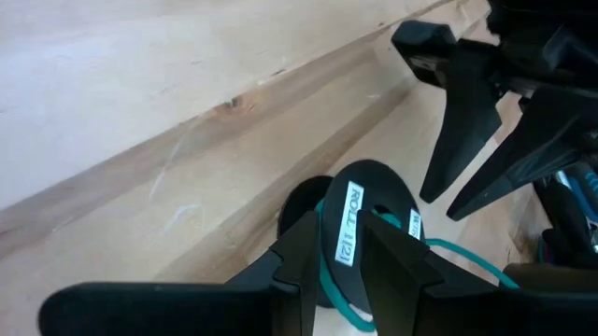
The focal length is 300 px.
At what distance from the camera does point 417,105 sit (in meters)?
0.246

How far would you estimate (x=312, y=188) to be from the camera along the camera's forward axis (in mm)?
158

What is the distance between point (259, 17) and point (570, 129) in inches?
6.43

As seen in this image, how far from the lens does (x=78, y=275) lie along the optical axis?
0.094 m

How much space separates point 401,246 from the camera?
0.073 meters

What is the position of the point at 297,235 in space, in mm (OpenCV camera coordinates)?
(-1, 17, 81)

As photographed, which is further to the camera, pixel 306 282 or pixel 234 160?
pixel 234 160

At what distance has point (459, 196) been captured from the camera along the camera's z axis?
0.530 ft

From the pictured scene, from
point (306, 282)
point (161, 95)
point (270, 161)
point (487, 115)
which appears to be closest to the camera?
point (306, 282)

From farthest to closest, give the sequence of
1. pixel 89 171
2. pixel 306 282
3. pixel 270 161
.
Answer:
1. pixel 270 161
2. pixel 89 171
3. pixel 306 282

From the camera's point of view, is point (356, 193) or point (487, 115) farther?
point (487, 115)

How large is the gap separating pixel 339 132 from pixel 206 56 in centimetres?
8.4

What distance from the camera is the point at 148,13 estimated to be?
12.8 centimetres

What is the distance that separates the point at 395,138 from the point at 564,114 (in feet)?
0.319

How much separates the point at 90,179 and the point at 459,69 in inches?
7.25

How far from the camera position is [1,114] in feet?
0.304

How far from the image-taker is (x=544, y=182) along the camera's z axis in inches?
13.63

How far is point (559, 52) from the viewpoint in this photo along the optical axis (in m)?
0.142

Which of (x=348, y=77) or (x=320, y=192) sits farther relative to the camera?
(x=348, y=77)

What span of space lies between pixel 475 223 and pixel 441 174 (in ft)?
0.373

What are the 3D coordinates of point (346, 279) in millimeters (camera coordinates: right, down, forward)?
(17, 41, 114)

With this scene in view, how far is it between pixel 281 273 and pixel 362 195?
0.254 feet

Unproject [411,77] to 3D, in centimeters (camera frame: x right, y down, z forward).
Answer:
(9.2, -7.9, 25.2)
